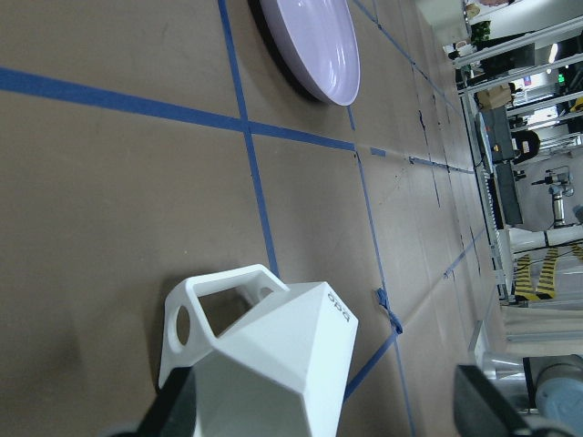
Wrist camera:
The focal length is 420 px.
Weighing the surface at x=328, y=184 against the surface at x=363, y=98 for camera distance, the nearer is the surface at x=328, y=184.
Measured from the camera, the farther of the surface at x=27, y=25 and the surface at x=181, y=87 is the surface at x=181, y=87.
Between the surface at x=334, y=376 and the surface at x=53, y=128, the more distant from the lens is the surface at x=334, y=376.
The surface at x=216, y=257 has a depth from the camera of 10.2 inches.
Between the surface at x=181, y=87 and the surface at x=53, y=128, the distance is 3.7 inches.
